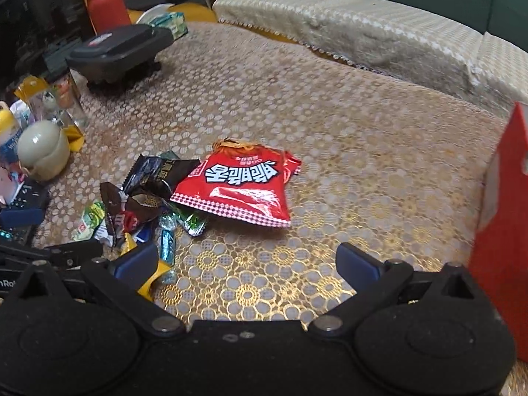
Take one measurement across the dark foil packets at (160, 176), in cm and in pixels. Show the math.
True span ~ 4.1 cm
Opposite edges: (158, 197), (163, 156)
Apparent span = sqrt((163 - 158)**2 + (197 - 156)**2) = 41 px
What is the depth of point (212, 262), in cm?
24.0
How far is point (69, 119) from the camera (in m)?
0.38
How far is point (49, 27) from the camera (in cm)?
152.0
